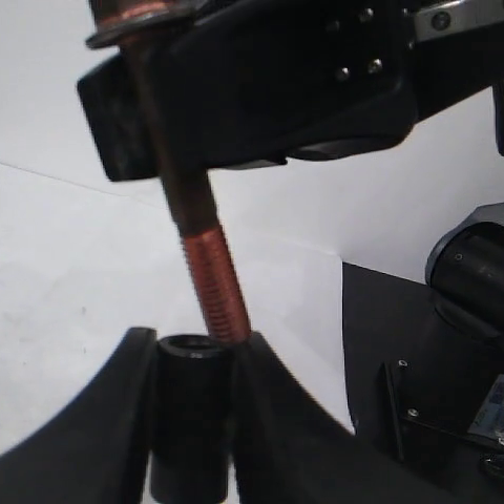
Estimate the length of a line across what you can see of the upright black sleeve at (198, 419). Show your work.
Actual size ~ 1.6 cm
Opposite edges: (154, 417), (229, 421)
Apparent size = sqrt((229 - 154)**2 + (421 - 417)**2) = 75 px
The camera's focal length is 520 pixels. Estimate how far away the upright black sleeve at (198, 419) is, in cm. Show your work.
Depth = focal length * actual size / apparent size = 520 * 1.6 / 75 = 11.1 cm
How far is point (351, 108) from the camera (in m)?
0.116
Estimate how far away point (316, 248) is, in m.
0.705
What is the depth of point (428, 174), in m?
0.627
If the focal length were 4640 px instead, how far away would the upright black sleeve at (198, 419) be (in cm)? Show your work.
Depth = focal length * actual size / apparent size = 4640 * 1.6 / 75 = 99.0 cm
